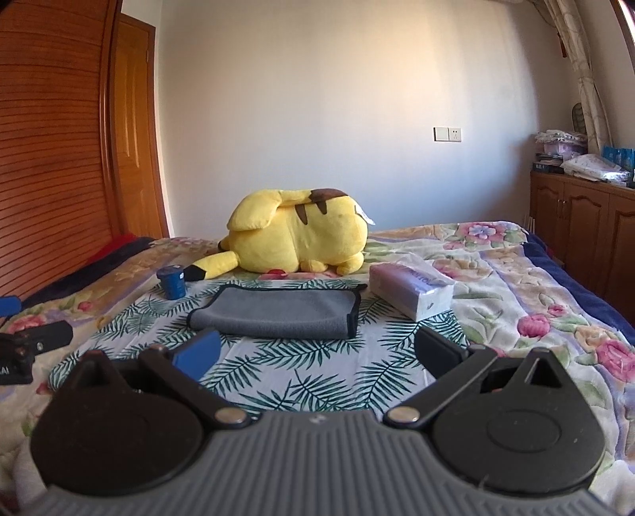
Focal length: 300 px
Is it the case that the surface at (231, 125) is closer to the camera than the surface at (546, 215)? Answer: no
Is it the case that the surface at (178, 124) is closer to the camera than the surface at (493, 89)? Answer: no
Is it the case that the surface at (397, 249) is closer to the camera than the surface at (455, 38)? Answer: yes
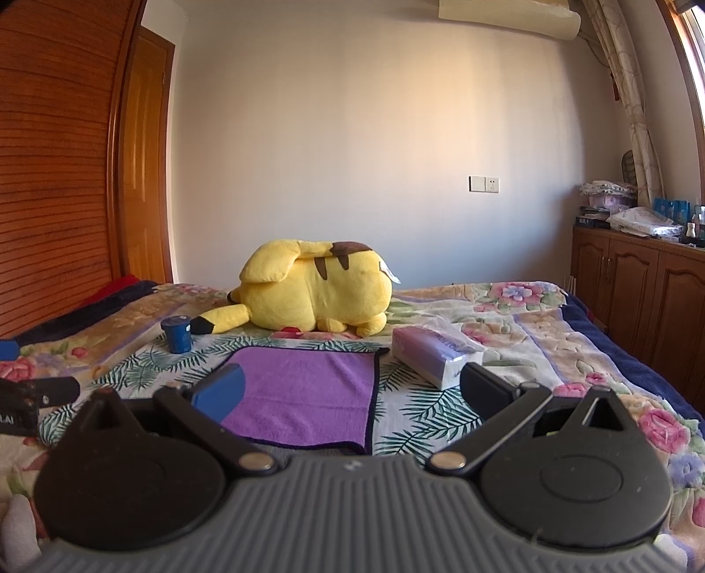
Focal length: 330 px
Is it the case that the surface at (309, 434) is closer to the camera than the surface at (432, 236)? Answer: yes
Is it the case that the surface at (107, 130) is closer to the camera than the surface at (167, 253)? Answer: yes
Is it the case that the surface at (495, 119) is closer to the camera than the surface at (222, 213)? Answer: yes
